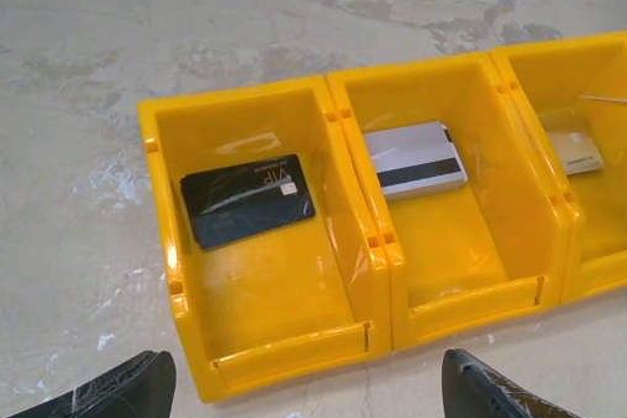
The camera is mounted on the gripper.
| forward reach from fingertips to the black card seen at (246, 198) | 8.6 inches |
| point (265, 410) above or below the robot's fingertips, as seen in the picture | below |
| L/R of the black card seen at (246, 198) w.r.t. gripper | left |
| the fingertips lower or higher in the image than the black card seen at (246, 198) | lower |
